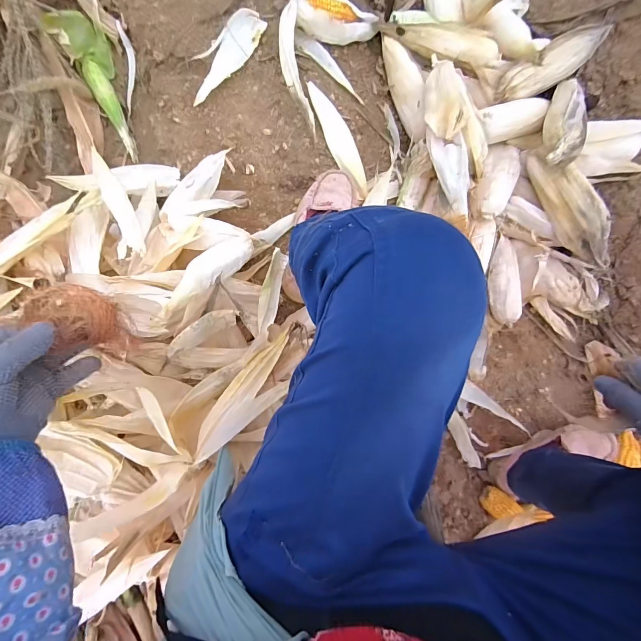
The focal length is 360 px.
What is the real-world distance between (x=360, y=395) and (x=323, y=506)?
0.092 metres

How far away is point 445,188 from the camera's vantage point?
0.602 metres

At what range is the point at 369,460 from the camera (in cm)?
24.4

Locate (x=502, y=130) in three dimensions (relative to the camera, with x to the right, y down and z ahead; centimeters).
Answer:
(32.5, -33.9, 64.6)

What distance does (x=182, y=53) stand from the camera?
0.658 metres

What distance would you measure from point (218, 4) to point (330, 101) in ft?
0.865

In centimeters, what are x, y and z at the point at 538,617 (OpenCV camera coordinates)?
(19.5, 26.7, 32.5)

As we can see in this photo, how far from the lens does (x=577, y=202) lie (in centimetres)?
61.1

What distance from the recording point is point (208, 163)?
1.852 feet

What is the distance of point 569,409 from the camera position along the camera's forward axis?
76.1cm

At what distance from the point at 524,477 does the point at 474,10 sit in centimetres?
83.1

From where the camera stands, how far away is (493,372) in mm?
743

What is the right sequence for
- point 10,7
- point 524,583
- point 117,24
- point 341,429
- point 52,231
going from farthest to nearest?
point 117,24 > point 10,7 > point 52,231 > point 524,583 > point 341,429

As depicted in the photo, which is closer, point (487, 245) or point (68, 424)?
point (68, 424)

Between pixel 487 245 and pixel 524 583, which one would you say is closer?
pixel 524 583

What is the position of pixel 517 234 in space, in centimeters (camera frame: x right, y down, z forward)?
(37.3, -16.3, 68.6)

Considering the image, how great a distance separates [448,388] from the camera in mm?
242

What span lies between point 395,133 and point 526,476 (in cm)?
66.3

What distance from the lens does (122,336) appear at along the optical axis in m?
0.356

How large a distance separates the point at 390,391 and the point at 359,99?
649 mm

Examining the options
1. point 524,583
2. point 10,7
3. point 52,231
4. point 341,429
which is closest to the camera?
point 341,429

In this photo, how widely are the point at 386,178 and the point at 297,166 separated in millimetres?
163
